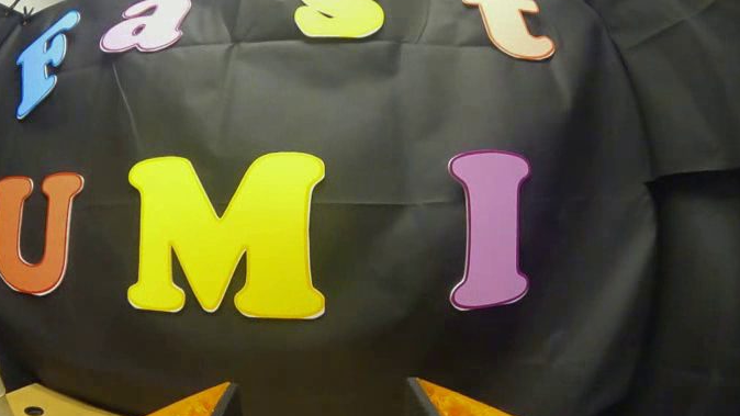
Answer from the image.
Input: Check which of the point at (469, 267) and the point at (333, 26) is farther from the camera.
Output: the point at (333, 26)
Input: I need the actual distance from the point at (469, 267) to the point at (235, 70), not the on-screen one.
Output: 24.0 inches
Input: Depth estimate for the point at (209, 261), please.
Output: 20.9 inches
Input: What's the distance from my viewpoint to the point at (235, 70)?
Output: 24.4 inches
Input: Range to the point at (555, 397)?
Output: 22.9 inches
